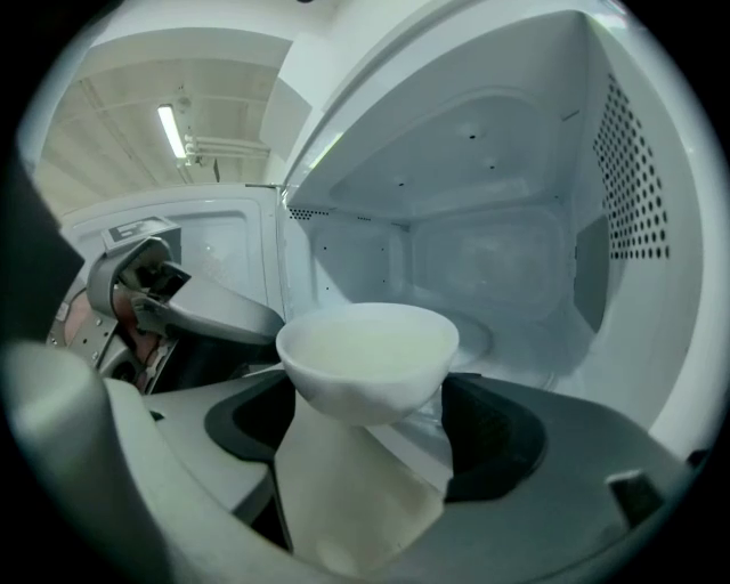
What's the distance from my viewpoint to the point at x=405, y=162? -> around 14.7 centimeters
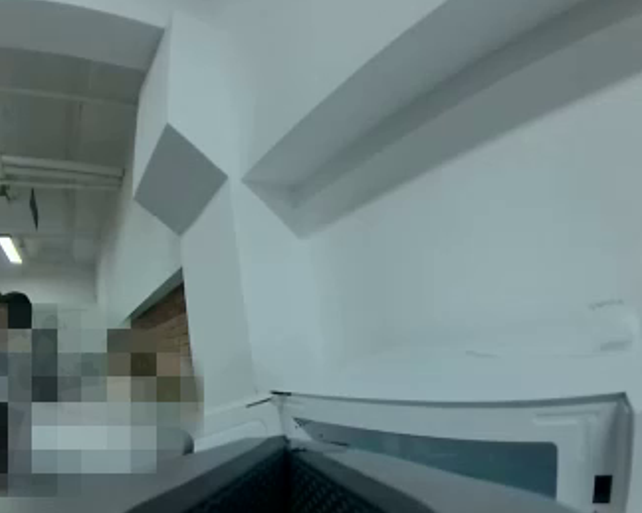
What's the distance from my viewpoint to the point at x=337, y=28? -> around 48.4 centimeters
